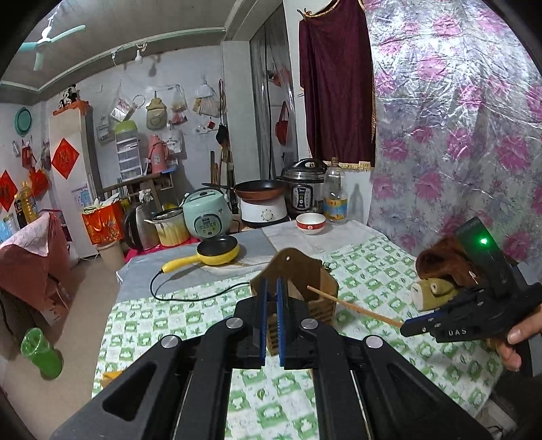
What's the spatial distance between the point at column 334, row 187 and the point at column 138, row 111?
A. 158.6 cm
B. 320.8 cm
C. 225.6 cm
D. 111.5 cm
C
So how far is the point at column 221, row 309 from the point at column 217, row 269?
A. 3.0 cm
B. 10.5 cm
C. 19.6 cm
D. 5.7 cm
C
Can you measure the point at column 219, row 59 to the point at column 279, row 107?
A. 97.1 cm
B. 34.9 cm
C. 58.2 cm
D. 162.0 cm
A
